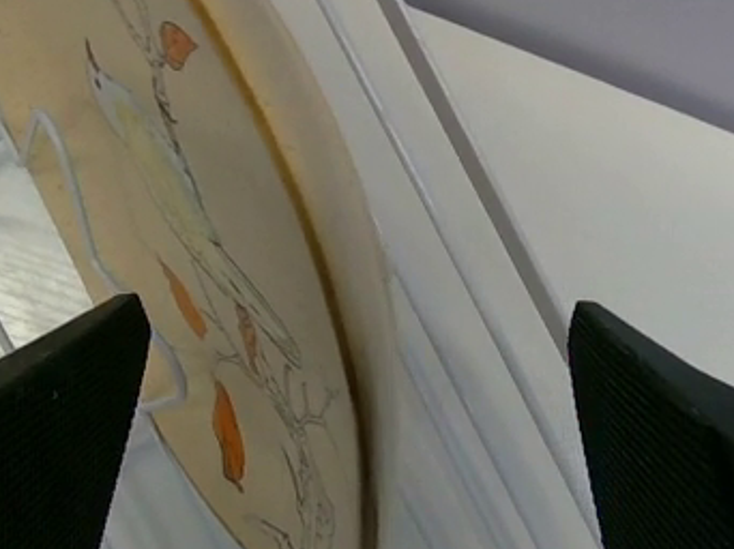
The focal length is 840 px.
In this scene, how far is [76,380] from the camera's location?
0.120 metres

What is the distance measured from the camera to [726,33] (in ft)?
0.964

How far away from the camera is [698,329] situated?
34.1 cm

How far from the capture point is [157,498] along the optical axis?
286mm

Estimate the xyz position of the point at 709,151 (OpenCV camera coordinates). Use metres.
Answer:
(0.145, -0.052, 0.349)

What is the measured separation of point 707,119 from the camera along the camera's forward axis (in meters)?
0.352

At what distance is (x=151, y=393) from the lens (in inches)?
10.78

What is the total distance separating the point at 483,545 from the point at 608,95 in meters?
0.183

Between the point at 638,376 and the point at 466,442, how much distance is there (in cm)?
20.9

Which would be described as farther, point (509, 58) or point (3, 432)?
point (509, 58)

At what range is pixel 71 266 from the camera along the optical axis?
28.4cm

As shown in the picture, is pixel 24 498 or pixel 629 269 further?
pixel 629 269

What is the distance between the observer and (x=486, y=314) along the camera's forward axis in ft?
1.038

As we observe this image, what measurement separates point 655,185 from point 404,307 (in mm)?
119

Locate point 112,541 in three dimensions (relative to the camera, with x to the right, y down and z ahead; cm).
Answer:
(-8.3, 8.7, 28.1)

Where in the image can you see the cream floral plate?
(134, 166)

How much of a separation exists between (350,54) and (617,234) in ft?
0.420
